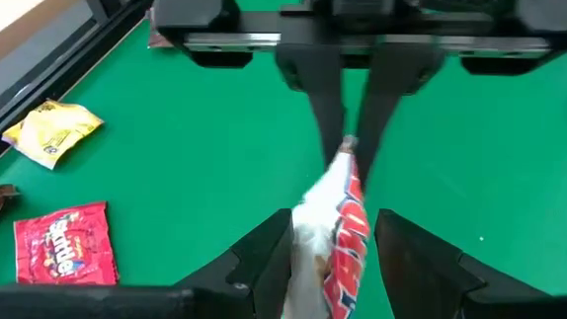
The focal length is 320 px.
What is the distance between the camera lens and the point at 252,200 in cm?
30.7

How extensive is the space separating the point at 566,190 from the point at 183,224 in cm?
38.5

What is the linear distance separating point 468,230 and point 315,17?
0.253 m

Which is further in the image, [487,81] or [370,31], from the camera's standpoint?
[487,81]

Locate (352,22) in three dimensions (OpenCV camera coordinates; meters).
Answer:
(0.029, -0.058, 0.136)

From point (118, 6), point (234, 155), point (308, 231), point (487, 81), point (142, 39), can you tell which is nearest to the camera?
point (308, 231)

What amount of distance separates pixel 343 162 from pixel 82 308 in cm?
11.4

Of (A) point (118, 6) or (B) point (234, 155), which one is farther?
(A) point (118, 6)

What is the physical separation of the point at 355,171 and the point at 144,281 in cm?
21.3

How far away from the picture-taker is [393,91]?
0.452ft

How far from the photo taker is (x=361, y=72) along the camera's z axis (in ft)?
1.362

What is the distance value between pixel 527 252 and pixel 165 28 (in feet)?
1.102

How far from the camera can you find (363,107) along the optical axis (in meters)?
0.142

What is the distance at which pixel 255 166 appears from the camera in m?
0.330

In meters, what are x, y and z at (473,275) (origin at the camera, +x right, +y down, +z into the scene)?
(0.036, 0.022, 0.059)

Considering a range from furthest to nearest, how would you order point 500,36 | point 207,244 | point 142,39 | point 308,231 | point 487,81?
point 142,39, point 487,81, point 207,244, point 500,36, point 308,231

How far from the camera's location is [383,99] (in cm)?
14.0

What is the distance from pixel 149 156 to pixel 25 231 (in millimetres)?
121

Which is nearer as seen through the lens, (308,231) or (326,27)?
(308,231)

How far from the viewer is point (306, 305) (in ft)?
0.344

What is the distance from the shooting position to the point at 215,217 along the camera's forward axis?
29.7 cm

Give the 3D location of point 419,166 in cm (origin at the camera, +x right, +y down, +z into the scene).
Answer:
(14.3, 0.7, 33.1)

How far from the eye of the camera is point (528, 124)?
0.366 metres
